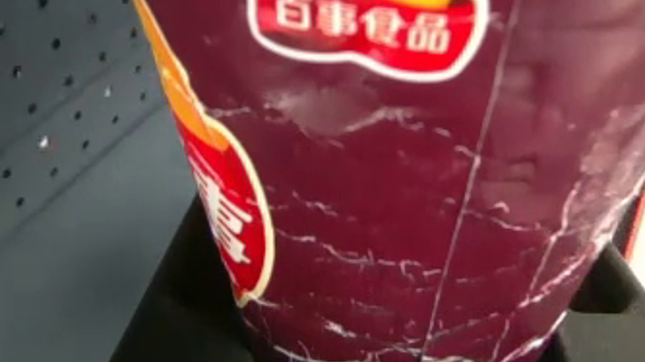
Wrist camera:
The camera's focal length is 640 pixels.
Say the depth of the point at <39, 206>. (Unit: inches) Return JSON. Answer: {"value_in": 13.7}
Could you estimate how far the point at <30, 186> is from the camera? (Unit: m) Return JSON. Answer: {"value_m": 0.337}
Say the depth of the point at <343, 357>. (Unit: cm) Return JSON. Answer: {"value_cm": 7.1}
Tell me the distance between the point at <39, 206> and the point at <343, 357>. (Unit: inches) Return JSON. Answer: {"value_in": 12.6}
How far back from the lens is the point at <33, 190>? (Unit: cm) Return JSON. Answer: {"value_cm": 34.1}
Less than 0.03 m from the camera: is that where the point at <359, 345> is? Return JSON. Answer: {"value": false}
